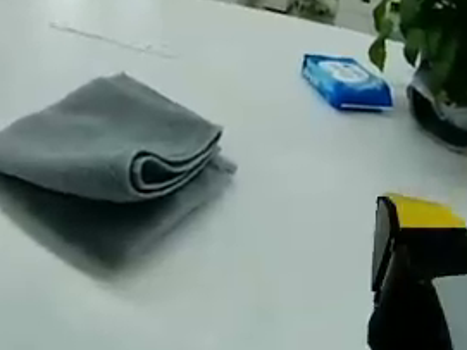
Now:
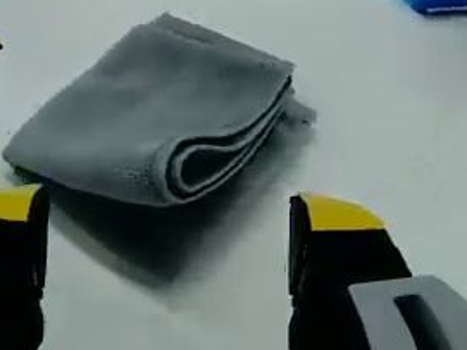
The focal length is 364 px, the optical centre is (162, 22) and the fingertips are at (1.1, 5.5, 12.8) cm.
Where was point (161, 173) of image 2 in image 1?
[125, 170]
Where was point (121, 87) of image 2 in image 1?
[80, 120]
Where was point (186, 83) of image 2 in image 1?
[136, 125]
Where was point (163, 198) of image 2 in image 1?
[126, 192]
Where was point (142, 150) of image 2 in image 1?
[107, 155]
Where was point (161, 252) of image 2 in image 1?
[106, 249]
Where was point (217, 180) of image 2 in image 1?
[166, 187]
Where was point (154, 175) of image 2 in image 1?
[119, 171]
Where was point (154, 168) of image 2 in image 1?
[119, 166]
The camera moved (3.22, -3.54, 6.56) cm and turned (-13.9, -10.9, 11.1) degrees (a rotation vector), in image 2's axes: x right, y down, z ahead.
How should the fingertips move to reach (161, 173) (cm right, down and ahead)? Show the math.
In image 1: (125, 170)
Lens distortion: noticeable, but triangulation still works here
Without the rotation = (125, 170) rotated by (13.9, 10.9, -11.1) degrees = (214, 73)
Parallax in y = 73 - 173 = -100 px
Pixels from centre = 73 - 22 = 51 px
Depth = (focal length * move down - pixels from centre * move ahead) / parallax = (364 * (-3.54) - 51 * 6.56) / (-100) = (-1288.56 - 334.56) / (-100) = -1623.12 / (-100) = 16.2 cm
Right of the camera ≈ -0.1 cm
Down from the camera ≈ 7.1 cm
From the fingertips = (right, down, depth) - fingertips = (-0.1, 7.1, 16.2) - (1.1, 5.5, 12.8) = (-1.2, 1.6, 3.4) cm
Would closing now pinch that exact spot? no
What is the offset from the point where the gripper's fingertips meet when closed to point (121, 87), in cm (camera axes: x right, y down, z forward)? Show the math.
In image 1: (80, 120)
Lens distortion: too large to triangulate
Depth ≈ 29.4 cm
Right of the camera = (x - centre x) * depth / focal length = (121 - 162) * 29.4 / 364 = -3.3 cm
Down from the camera = (y - centre y) * depth / focal length = (87 - 22) * 29.4 / 364 = 5.2 cm
From the fingertips = (right, down, depth) - fingertips = (-3.3, 5.2, 29.4) - (1.1, 5.5, 12.8) = (-4.4, -0.3, 16.6) cm
Would closing now pinch that exact spot? no
